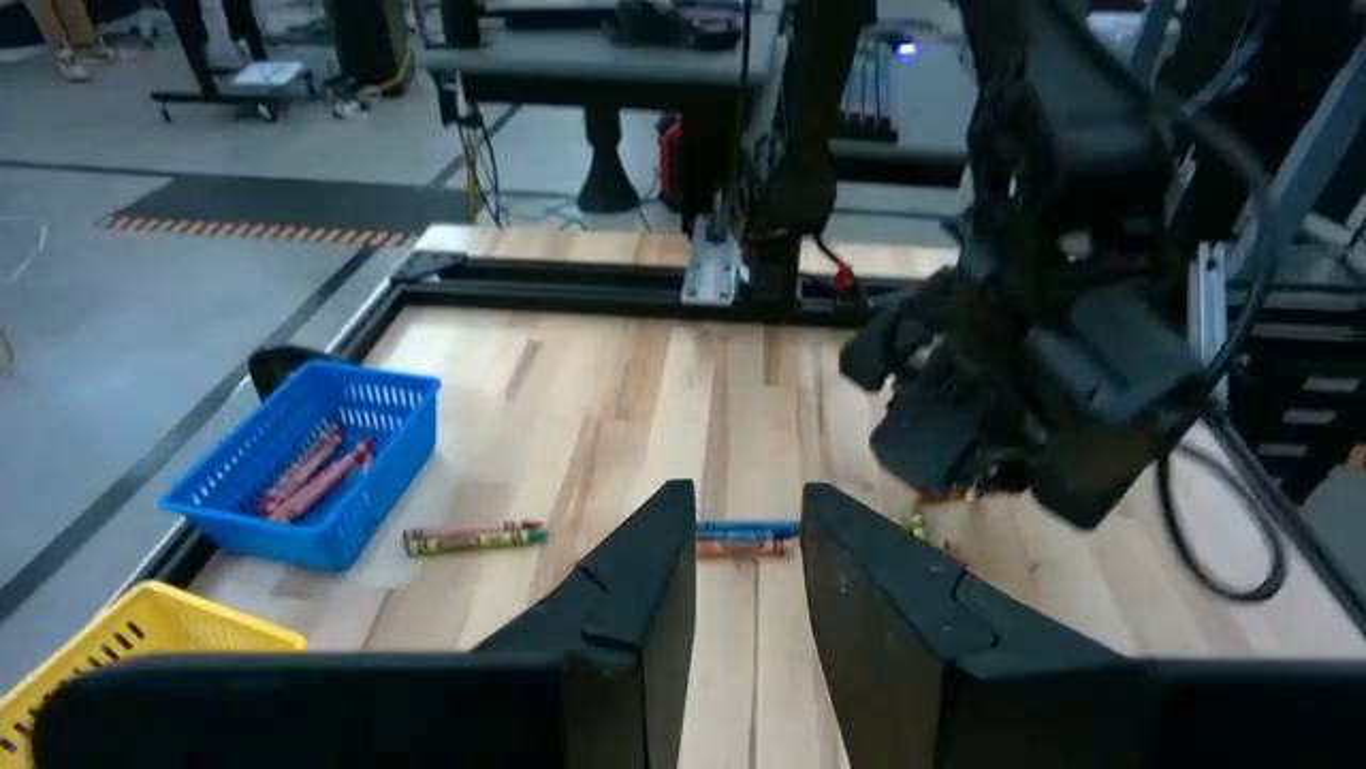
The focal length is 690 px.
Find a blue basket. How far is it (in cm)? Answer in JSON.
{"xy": [372, 402], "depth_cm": 52.8}
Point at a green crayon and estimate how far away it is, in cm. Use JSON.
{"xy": [419, 543], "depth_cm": 45.4}
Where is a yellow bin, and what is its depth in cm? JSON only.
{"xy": [159, 618], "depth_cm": 37.1}
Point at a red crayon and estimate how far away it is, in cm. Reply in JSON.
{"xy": [314, 483], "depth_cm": 48.8}
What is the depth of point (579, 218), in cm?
276.6
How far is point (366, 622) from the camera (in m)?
0.415
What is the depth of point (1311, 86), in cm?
49.5
